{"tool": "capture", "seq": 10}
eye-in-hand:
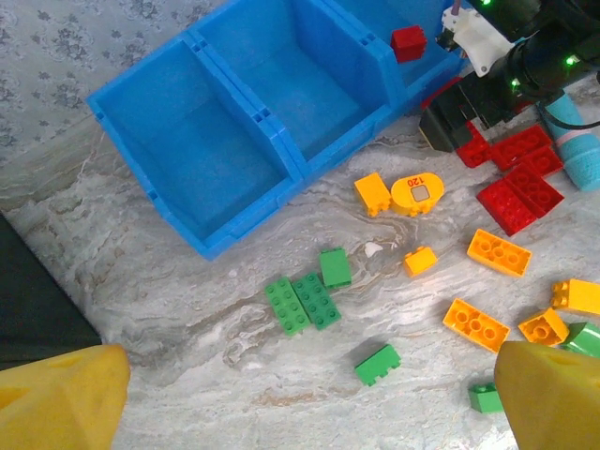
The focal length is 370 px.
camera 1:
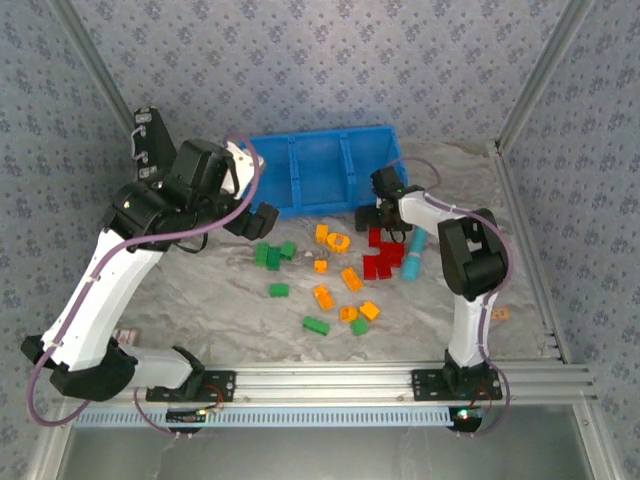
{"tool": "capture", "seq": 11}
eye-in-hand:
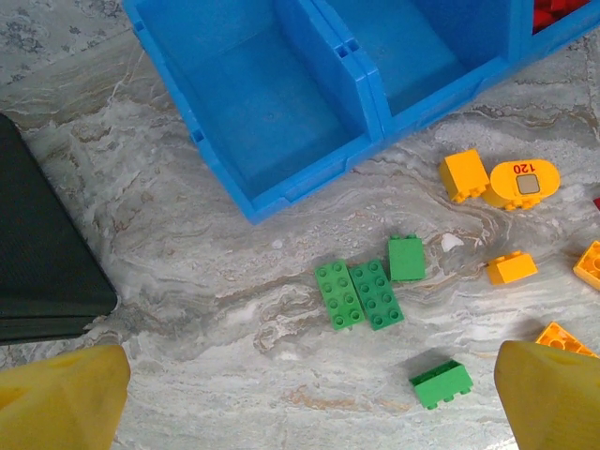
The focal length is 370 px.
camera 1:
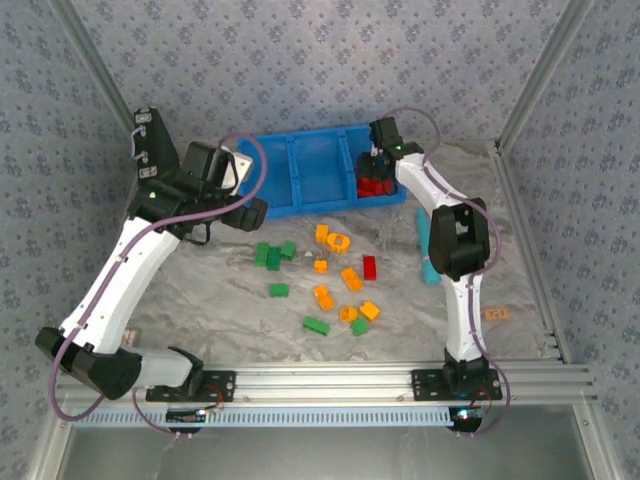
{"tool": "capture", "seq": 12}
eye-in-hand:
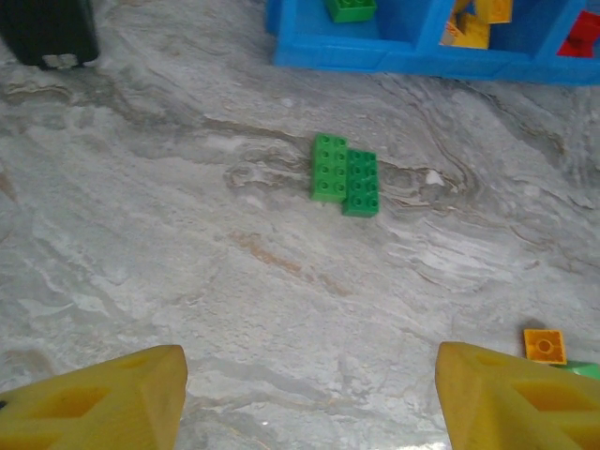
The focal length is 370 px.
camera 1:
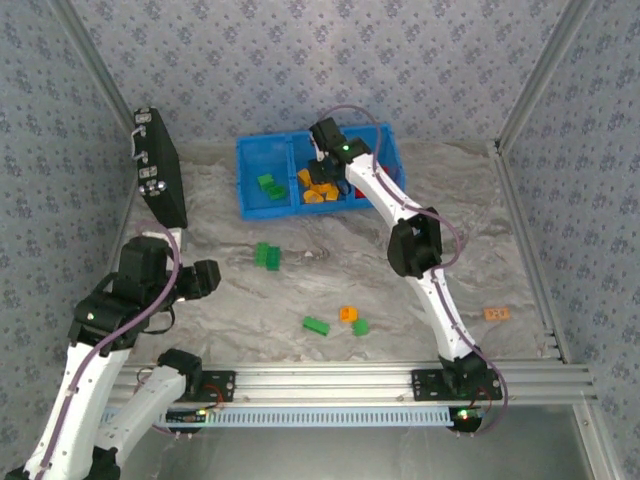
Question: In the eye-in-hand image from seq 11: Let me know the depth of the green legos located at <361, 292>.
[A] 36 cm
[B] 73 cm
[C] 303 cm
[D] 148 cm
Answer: A

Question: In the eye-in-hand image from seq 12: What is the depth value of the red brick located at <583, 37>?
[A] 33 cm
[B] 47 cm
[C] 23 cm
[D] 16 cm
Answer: B

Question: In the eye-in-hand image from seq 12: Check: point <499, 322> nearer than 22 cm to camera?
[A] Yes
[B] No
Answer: B

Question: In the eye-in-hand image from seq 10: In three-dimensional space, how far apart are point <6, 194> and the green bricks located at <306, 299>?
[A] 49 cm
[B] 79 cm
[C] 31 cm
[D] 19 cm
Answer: A

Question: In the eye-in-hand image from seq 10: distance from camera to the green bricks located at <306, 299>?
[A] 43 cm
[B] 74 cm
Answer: A

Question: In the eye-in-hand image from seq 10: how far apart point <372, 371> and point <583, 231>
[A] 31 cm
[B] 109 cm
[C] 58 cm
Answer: A

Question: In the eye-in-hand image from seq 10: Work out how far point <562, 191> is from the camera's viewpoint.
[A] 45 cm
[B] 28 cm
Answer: A

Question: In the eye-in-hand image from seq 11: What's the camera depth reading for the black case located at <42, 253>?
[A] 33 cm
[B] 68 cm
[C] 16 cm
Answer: A

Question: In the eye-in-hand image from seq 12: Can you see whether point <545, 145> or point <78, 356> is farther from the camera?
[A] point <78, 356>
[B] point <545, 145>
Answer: B

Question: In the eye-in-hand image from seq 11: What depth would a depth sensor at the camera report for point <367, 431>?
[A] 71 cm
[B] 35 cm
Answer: B

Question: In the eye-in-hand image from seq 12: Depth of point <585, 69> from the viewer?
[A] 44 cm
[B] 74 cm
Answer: A

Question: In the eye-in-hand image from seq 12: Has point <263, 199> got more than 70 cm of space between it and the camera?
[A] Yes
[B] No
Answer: B

